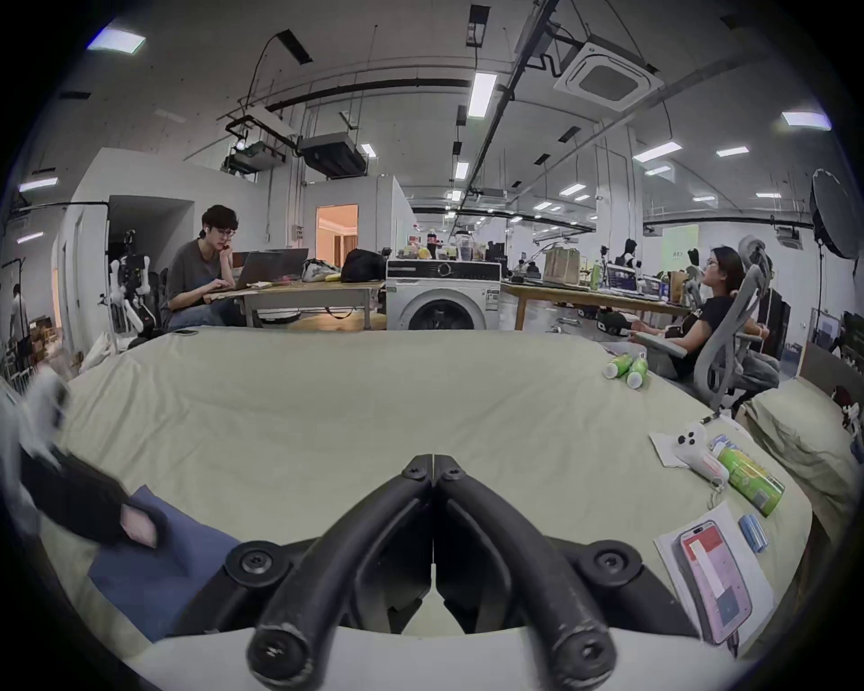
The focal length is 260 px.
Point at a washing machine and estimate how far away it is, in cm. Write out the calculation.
Pixel: (430, 293)
Edge pixels: (386, 294), (498, 294)
Size in the image = 498 − 386 = 112 px
Real size ≈ 57.8 cm
Distance from the camera = focal length × real size / size in the image = 260 × 57.8 / 112 = 134.2 cm
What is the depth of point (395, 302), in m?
1.295
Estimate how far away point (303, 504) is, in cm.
22.4
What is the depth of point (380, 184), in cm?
531.9
